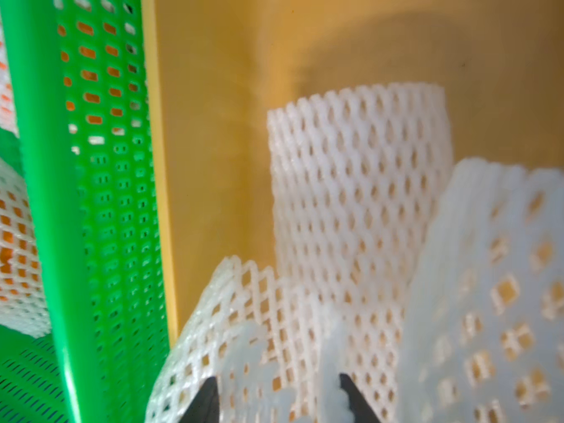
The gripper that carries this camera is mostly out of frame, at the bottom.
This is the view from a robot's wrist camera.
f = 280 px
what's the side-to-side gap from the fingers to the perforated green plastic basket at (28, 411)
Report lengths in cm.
18.1cm left.
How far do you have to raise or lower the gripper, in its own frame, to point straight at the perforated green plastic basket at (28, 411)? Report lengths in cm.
11.4cm down.
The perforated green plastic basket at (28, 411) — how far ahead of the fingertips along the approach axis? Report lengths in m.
~0.069m.
